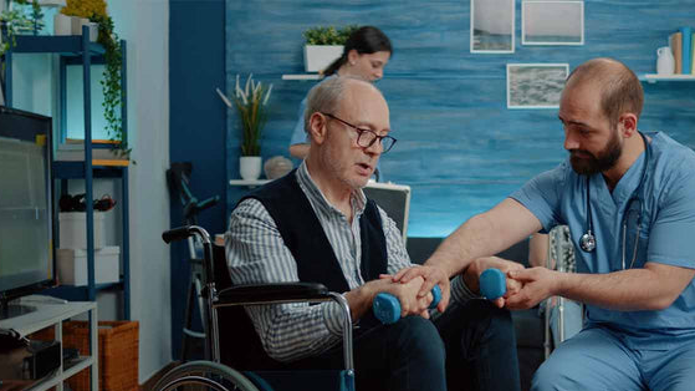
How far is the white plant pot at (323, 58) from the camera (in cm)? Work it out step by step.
Opposite edges: (303, 52), (343, 52)
Physical size ≈ 21.6 cm
Size in the image = 343 - 303 = 40 px
Focal length ≈ 930 px
Distance from the camera = focal length * physical size / size in the image = 930 * 21.6 / 40 = 502.2 cm
